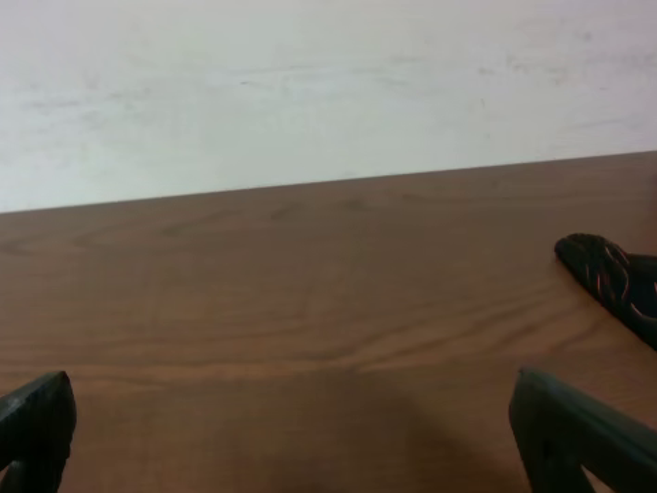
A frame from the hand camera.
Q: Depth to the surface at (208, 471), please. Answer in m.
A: Depth: 0.257 m.
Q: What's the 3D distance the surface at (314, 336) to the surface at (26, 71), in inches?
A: approx 18.0 in
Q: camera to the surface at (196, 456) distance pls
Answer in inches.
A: 10.4 in or so.
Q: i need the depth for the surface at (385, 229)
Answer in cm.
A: That's 49.5 cm.
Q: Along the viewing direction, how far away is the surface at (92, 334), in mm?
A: It's 361 mm away.
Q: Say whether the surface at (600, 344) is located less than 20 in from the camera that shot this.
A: yes
